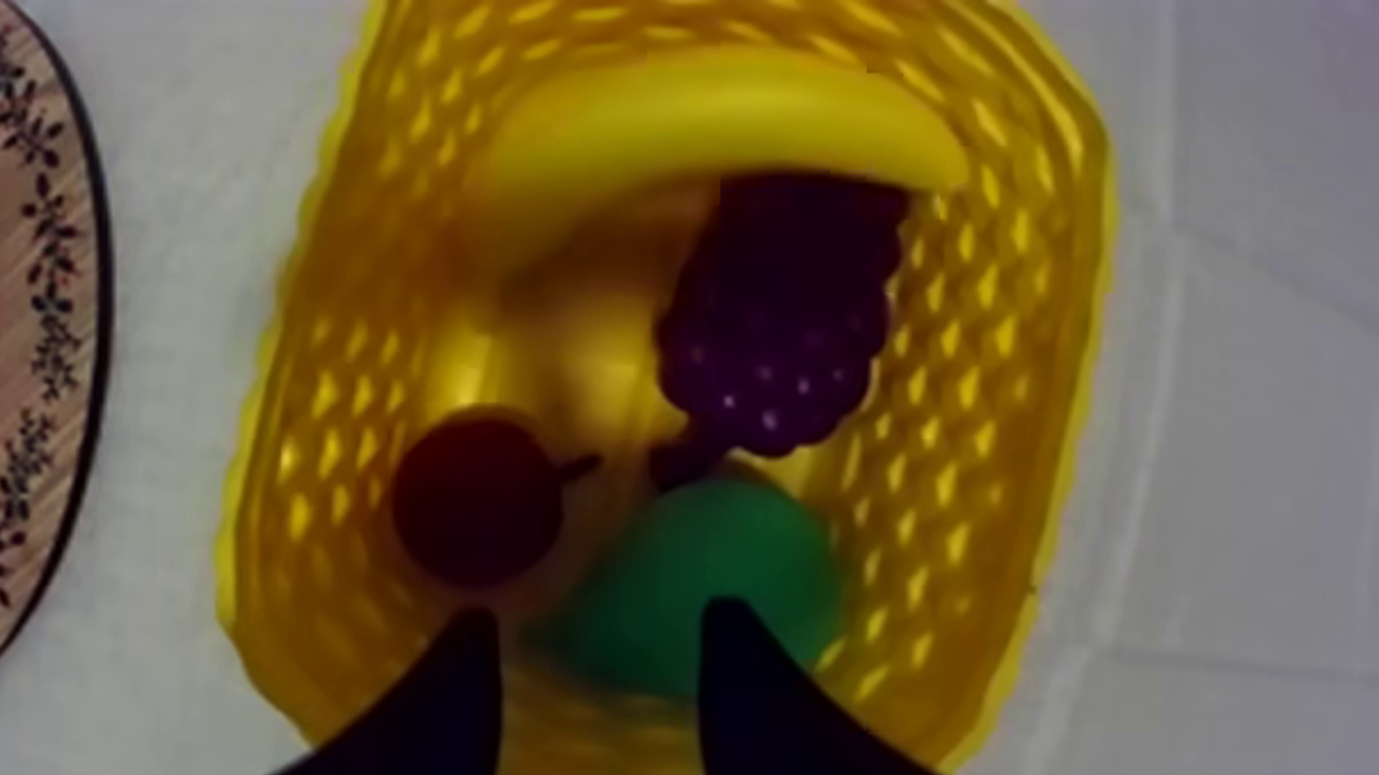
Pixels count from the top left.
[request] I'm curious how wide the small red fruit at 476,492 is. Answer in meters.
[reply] About 0.051m
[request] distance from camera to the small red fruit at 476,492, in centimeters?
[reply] About 24.8cm
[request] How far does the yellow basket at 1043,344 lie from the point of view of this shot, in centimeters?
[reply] About 20.6cm
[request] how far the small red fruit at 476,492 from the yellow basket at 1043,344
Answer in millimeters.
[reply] About 158mm
